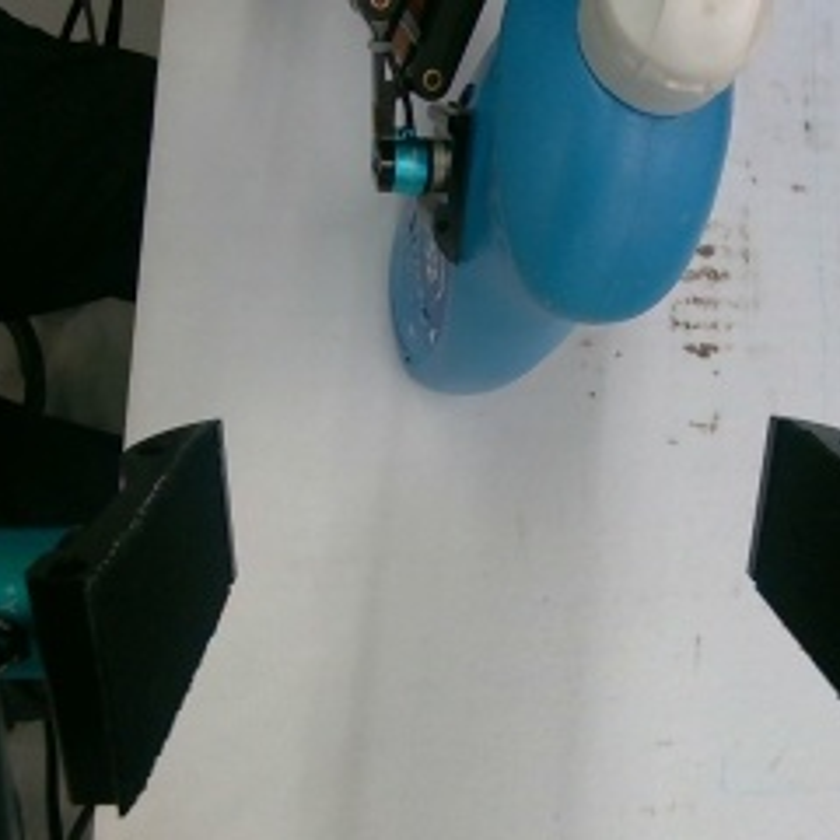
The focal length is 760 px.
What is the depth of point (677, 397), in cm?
33.0
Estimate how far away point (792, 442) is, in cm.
9.3
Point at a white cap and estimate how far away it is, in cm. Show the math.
Location: (666, 47)
Opposite edges: (586, 57), (747, 57)
Span in pixels = 747 − 586 = 161 px
Actual span ≈ 2.8 cm
Distance = focal length × actual span / span in pixels = 760 × 2.8 / 161 = 13.2 cm
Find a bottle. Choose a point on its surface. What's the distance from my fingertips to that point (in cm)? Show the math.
Where the fingertips would meet: pixel (472, 464), depth ≈ 11.2 cm
Bottle: pixel (600, 96), depth ≈ 14.5 cm
Ahead = object depth − fingertip depth = 14.5 − 11.2 = 3.3 cm
Right of the fingertips ≈ 2.7 cm
Down from the fingertips ≈ -6.9 cm
Distance = √(ahead² + right² + down²) = √(3.3² + 2.7² + (-6.9)²) = 8.1 cm
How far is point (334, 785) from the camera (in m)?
0.29
